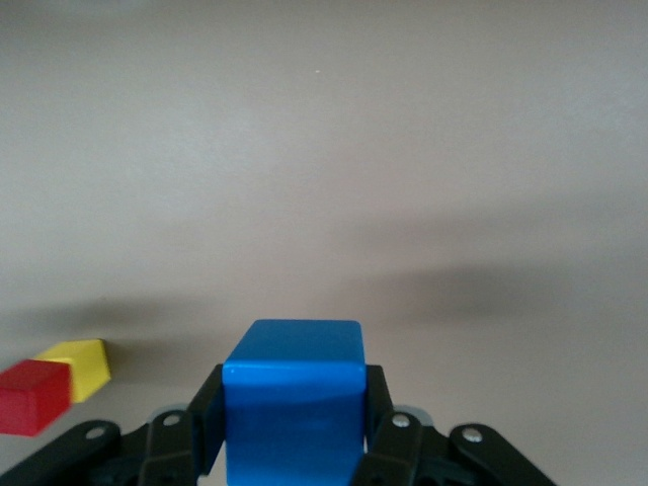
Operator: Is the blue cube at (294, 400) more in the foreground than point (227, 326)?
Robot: yep
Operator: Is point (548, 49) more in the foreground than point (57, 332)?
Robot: yep
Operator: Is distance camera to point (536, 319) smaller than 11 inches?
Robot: nope
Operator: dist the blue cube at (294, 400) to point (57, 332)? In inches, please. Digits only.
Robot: 16.8
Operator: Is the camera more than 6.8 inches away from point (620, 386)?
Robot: yep
